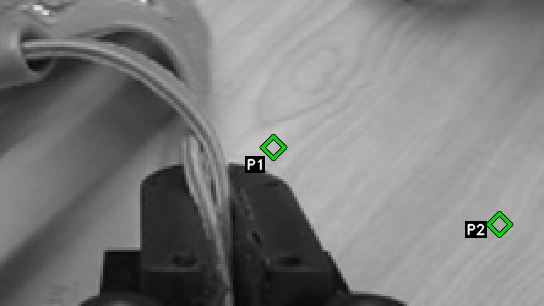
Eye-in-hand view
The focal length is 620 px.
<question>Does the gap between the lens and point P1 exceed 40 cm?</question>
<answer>no</answer>
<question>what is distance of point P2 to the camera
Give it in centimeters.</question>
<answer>20.2</answer>
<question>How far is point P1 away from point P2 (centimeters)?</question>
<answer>7.1</answer>
